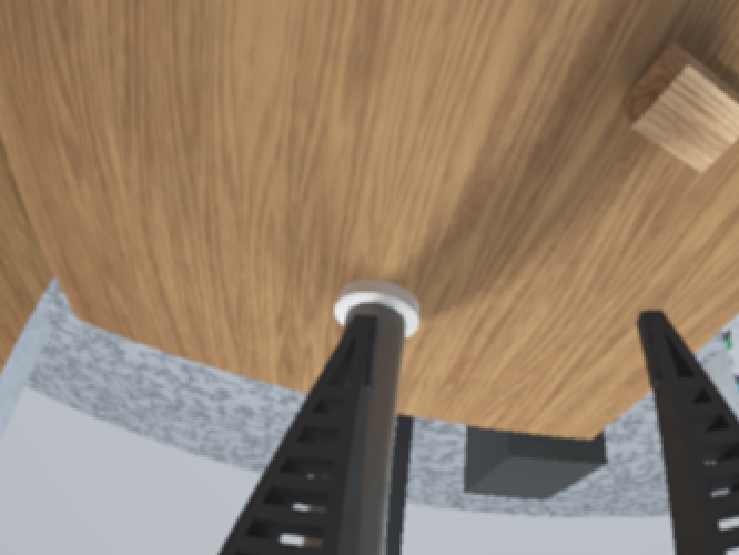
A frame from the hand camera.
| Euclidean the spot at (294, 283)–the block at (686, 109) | 42.0 cm |
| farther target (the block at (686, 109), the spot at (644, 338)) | the block at (686, 109) |
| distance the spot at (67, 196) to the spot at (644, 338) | 60.0 cm |
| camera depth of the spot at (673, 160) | 34.8 cm |
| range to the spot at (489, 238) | 45.3 cm |
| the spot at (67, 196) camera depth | 52.9 cm |
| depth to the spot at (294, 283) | 55.9 cm |
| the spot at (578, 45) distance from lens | 29.4 cm |
